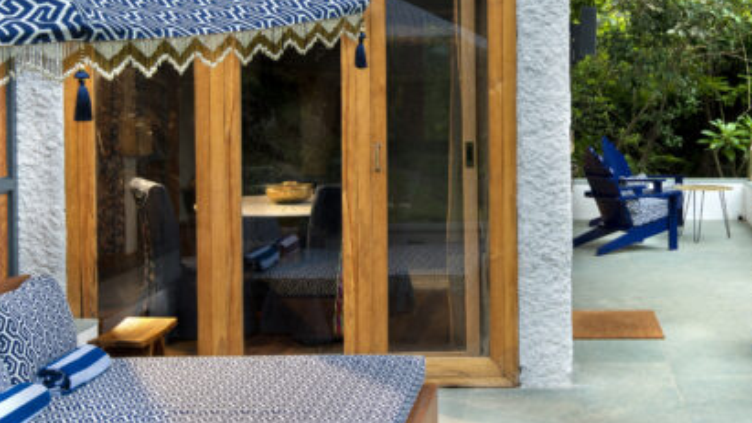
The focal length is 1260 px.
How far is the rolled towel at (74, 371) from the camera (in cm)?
494.5
